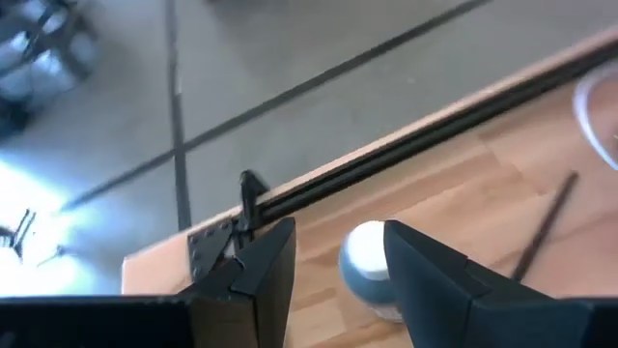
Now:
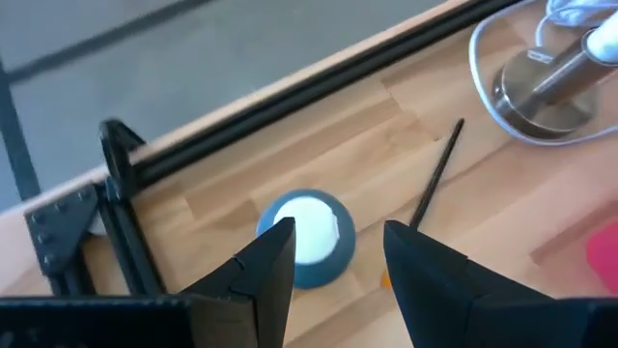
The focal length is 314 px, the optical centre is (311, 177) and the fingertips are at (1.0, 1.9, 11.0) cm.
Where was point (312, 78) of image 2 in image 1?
[406, 137]
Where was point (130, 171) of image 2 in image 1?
[256, 211]
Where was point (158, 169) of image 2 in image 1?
[276, 210]
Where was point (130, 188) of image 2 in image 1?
[255, 224]
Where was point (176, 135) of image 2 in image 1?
[291, 184]
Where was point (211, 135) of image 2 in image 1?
[318, 185]
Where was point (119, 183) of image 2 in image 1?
[248, 219]
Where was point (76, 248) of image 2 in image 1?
[214, 265]
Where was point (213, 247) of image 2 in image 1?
[311, 280]
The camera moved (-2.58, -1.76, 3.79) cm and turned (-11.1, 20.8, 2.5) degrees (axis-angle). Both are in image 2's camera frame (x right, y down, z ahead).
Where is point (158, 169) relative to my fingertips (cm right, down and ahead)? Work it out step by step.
Match in image 1: (276, 210)
Lens distortion: small
With the camera's turn undone = (276, 210) rotated by (11.1, -20.8, -2.5) degrees = (150, 153)
Disparity in y = 153 - 169 = -16 px
Pixels from centre = 153 - 177 = -24 px
Depth = (focal length * move down - pixels from centre * move ahead) / disparity = (314 * (-1.76) - (-24) * 3.79) / (-16) = (-552.64 - (-90.96)) / (-16) = -461.68 / (-16) = 28.9 cm
Right of the camera = (x - centre x) * depth / focal length = (158 - 311) * 28.9 / 314 = -14.1 cm
Down from the camera = (y - centre y) * depth / focal length = (169 - 177) * 28.9 / 314 = -0.7 cm
Offset = (right, down, depth) - fingertips = (-14.1, -0.7, 28.9) - (1.0, 1.9, 11.0) = (-15.1, -2.6, 17.9) cm
Between the fingers? no
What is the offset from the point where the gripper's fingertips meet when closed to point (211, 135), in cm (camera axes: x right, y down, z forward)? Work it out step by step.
Match in image 1: (318, 185)
Lens distortion: small
With the camera's turn undone = (318, 185) rotated by (11.1, -20.8, -2.5) degrees = (198, 124)
Disparity in x = 198 - 211 = -13 px
Pixels from centre = 198 - 311 = -113 px
Depth = (focal length * move right - pixels from centre * move ahead) / disparity = (314 * (-2.58) - (-113) * 3.79) / (-13) = (-810.12 - (-428.27)) / (-13) = -381.85 / (-13) = 29.4 cm
Right of the camera = (x - centre x) * depth / focal length = (211 - 311) * 29.4 / 314 = -9.4 cm
Down from the camera = (y - centre y) * depth / focal length = (135 - 177) * 29.4 / 314 = -3.9 cm
Offset = (right, down, depth) - fingertips = (-9.4, -3.9, 29.4) - (1.0, 1.9, 11.0) = (-10.4, -5.8, 18.4) cm
Between the fingers? no
